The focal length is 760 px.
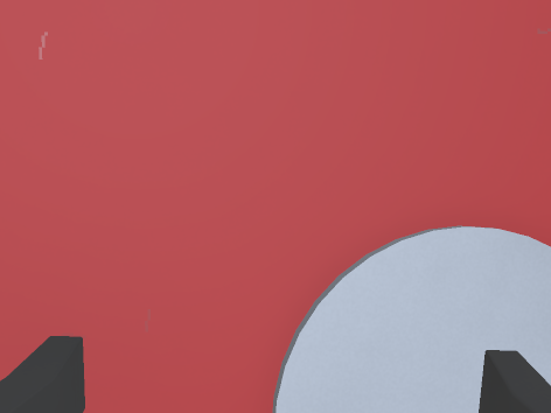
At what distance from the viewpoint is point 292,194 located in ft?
0.545

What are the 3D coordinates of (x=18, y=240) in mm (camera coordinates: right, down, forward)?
(-53, 7, 157)

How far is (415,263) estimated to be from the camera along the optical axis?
0.167 m

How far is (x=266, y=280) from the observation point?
0.165 metres

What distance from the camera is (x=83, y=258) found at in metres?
0.159

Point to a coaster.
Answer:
(420, 370)

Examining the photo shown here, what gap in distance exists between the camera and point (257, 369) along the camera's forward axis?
16.6 cm

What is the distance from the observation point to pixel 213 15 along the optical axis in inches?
6.39

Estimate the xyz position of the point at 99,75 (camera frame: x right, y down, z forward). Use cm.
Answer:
(-3.6, -2.7, 15.9)

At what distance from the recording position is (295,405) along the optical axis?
0.163 m

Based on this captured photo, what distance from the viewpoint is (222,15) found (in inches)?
6.41
